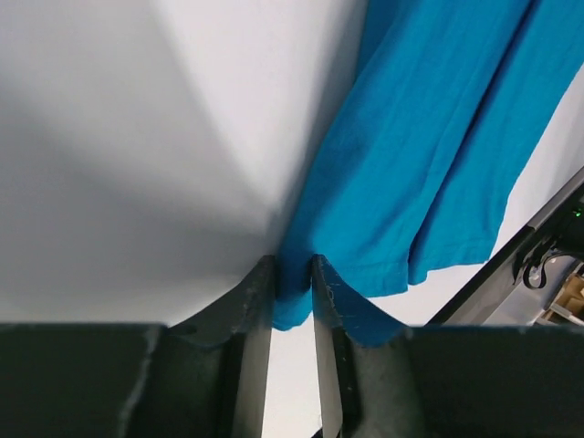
How far is the spot at (373,262) from where the picture was taken? A rough figure will do.
=> ~0.19 m
How far is the spot at (286,379) from where the picture was taken? A rough figure will do.
=> ~0.21 m
How far is the spot at (355,336) from where the picture was taken? A rough figure will do.
=> ~0.07 m
How far is the spot at (108,320) from where the picture was taken? A rough figure will do.
=> ~0.11 m
How far is the spot at (203,98) from where the picture was taken? A rough figure will do.
=> ~0.10 m
How far is the spot at (258,297) from where the picture was taken? A rough figure will do.
=> ~0.10 m
